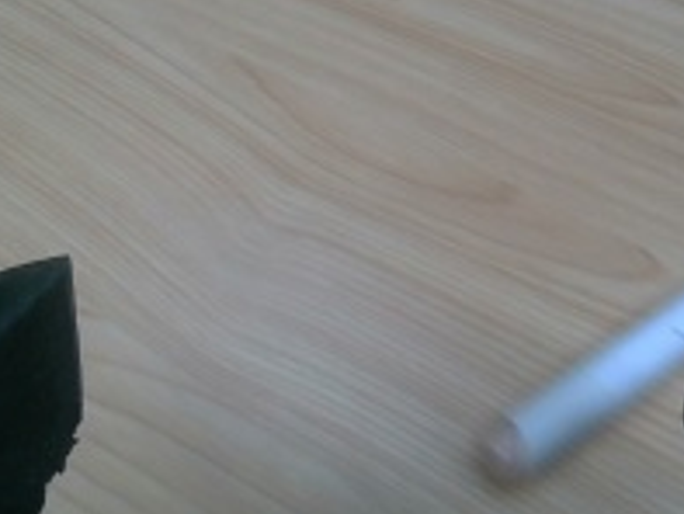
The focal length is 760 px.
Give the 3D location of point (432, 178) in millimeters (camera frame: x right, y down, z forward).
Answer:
(25, -22, 213)

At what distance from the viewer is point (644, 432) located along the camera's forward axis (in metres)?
0.170

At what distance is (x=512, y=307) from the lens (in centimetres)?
18.8

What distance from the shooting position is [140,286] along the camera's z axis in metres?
0.189

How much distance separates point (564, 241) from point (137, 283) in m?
0.111

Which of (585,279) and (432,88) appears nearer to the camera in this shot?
(585,279)

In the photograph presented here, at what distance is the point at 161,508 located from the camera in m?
0.156

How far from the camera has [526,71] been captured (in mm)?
241

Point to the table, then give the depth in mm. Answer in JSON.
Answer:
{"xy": [269, 112], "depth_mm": 228}

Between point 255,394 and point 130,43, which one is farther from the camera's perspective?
point 130,43

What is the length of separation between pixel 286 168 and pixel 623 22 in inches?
5.06

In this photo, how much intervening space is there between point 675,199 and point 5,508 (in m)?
0.190

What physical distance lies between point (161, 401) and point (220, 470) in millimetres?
22

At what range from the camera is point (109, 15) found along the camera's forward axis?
10.01 inches

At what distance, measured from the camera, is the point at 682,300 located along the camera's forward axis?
17.8 centimetres

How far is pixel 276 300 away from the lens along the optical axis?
0.188 metres

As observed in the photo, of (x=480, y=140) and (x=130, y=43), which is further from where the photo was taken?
(x=130, y=43)

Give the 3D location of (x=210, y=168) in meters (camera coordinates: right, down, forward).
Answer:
(-0.038, -0.025, 0.214)
